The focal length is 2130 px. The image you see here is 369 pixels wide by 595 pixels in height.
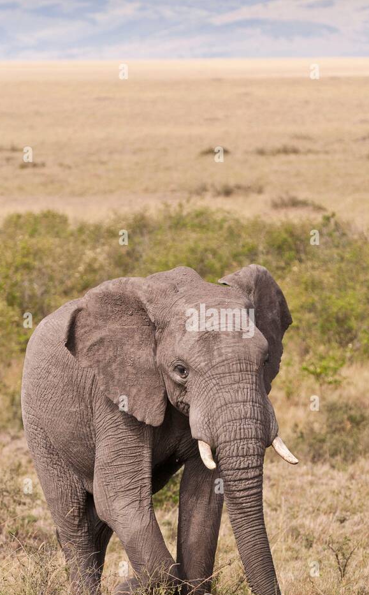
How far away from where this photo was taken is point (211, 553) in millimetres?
11546

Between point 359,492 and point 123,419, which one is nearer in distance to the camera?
point 123,419

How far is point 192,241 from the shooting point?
32.5 m

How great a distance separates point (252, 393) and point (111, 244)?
26.2 meters

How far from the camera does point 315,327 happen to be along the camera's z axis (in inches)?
1103

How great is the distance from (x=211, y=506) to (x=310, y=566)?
303cm

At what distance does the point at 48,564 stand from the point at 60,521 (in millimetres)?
1504

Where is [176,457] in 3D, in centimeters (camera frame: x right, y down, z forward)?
(-5, 87, 1166)

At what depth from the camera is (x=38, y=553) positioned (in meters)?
11.9

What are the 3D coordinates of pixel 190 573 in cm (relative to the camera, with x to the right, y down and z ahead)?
(3, 149, 1146)

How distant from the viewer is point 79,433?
11.9 m

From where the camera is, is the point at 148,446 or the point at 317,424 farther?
the point at 317,424

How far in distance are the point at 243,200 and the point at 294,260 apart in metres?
27.2

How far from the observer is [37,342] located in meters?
12.6

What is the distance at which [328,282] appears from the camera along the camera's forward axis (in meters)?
29.2

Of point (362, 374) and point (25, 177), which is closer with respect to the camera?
point (362, 374)

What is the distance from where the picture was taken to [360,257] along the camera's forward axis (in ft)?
100

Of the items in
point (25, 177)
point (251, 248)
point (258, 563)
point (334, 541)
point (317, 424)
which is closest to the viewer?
point (258, 563)

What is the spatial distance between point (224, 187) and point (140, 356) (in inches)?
2177

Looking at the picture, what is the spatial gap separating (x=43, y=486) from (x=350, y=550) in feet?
9.84

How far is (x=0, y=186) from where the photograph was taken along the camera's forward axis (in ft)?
233

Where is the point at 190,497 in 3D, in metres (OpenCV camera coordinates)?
(0.03, 1.08, 11.45)

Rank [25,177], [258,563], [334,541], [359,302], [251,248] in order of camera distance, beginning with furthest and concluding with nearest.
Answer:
1. [25,177]
2. [251,248]
3. [359,302]
4. [334,541]
5. [258,563]
